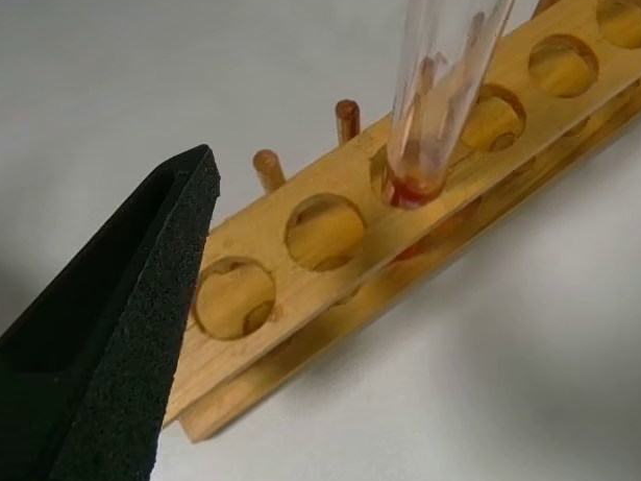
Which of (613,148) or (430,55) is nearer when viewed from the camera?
(430,55)

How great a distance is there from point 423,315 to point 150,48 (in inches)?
6.63

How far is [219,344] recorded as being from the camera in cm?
18.3

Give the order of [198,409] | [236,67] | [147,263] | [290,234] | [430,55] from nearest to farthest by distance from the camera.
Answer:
[147,263], [430,55], [290,234], [198,409], [236,67]

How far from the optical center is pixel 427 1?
104 millimetres

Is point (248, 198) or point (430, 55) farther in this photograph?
point (248, 198)

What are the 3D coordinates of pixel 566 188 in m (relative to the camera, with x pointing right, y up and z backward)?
(0.105, 0.022, -0.274)

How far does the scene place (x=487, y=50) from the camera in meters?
0.114

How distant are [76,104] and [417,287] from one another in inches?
6.54

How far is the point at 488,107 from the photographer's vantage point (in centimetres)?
19.9

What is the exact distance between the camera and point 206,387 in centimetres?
18.1

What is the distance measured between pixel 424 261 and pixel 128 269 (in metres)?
0.177

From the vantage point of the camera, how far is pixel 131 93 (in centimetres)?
30.3

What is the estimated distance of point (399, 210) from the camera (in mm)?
187

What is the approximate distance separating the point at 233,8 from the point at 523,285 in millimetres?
179

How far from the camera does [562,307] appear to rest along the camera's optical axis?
0.859 feet

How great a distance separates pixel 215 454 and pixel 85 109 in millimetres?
154

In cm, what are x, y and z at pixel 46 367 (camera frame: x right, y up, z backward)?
(-3.0, -1.4, -8.2)

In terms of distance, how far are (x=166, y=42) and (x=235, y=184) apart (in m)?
0.076

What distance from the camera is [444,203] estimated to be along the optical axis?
187mm

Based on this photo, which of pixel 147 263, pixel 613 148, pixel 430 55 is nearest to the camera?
pixel 147 263

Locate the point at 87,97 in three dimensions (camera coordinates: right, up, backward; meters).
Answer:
(-0.099, 0.062, -0.304)
